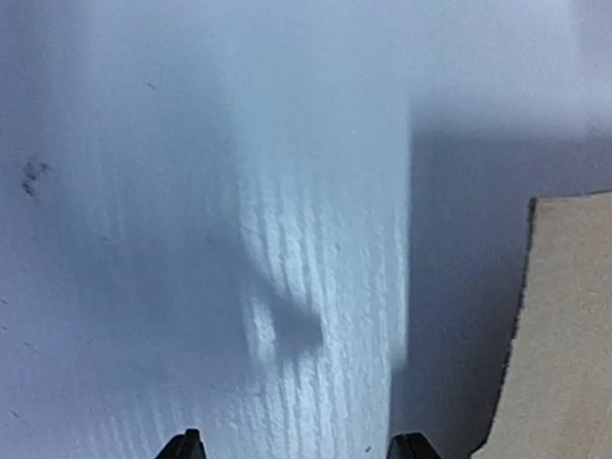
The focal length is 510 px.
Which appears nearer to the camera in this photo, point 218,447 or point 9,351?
point 9,351

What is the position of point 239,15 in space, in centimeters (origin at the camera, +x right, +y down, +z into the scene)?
(-1.4, -4.6, 10.4)

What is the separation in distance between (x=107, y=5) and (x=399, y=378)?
0.118 metres

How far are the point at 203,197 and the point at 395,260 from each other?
50 mm

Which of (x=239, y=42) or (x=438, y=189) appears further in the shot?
(x=438, y=189)

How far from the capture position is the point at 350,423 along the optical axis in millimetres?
134

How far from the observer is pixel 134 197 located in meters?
0.105

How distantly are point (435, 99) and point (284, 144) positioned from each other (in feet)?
0.133

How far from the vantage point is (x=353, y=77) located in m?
0.114

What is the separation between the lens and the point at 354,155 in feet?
0.387

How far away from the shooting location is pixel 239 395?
12.2cm

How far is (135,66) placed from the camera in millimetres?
99

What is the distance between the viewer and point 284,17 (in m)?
0.106

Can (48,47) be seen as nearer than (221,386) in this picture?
Yes

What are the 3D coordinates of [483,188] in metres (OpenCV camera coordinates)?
(0.048, -0.011, 0.131)

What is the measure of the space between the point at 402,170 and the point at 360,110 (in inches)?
0.72

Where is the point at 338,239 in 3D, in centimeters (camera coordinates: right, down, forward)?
(0.8, 0.2, 12.1)

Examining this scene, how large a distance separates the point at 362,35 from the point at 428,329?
0.257 feet

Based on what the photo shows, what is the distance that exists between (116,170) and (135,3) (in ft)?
0.118

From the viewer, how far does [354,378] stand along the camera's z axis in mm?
131

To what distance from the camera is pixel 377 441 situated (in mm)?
138
